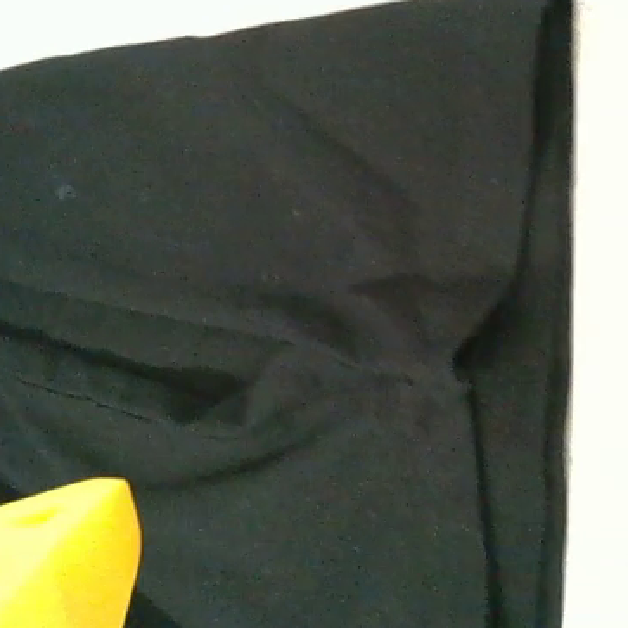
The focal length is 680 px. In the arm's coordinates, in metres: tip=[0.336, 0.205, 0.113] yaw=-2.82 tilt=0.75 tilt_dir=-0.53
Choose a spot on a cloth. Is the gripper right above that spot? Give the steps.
Cloth: at (246, 272)
Spot straight below the gripper: (580, 416)
Offset right in the picture ≈ -0.111 m
Offset up in the picture ≈ 0.041 m
Picture right, in the arm's axes = (cos(yaw), sin(yaw)) = (cos(-2.82), sin(-2.82)) = (-0.949, -0.316)
Picture up, in the arm's axes = (-sin(yaw), cos(yaw)) = (0.316, -0.949)
Move = offset right · picture right + offset up · picture up = -0.111 · (-0.949, -0.316) + 0.041 · (0.316, -0.949) = (0.118, -0.004) m
Target = tip + move = (0.336, 0.205) + (0.118, -0.004) = (0.454, 0.201) m
Length of the move = √(0.118² + (-0.004)²) = 0.118 m
Lined up (within 0.02 m)? 0.118 ≥ 0.02, so no
